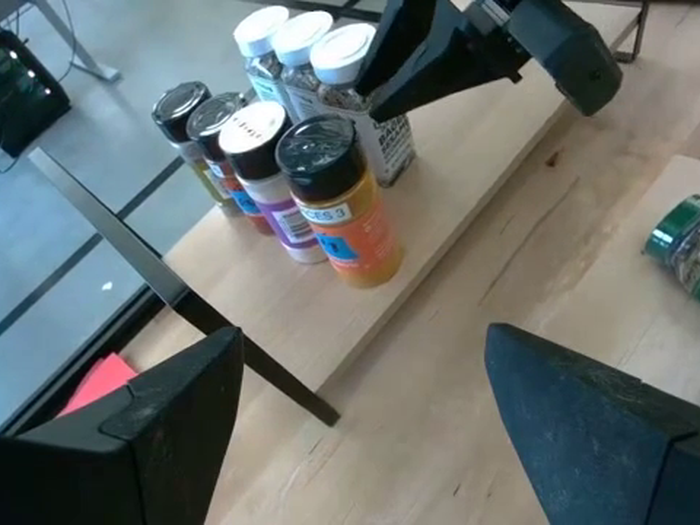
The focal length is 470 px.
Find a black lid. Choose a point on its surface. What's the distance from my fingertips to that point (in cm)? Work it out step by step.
Where the fingertips would meet: at (360, 348), depth ≈ 11.0 cm
Black lid: at (321, 161), depth ≈ 23.3 cm
Ahead = object depth - fingertip depth = 23.3 - 11.0 = 12.3 cm
Right of the fingertips ≈ -0.8 cm
Down from the fingertips ≈ -7.1 cm
Straight-line distance = sqrt(ahead^2 + right^2 + down^2) = sqrt(12.3^2 + (-0.8)^2 + (-7.1)^2) = 14.2 cm
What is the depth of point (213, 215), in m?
0.411
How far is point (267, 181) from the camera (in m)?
0.273
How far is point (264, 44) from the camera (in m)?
0.335
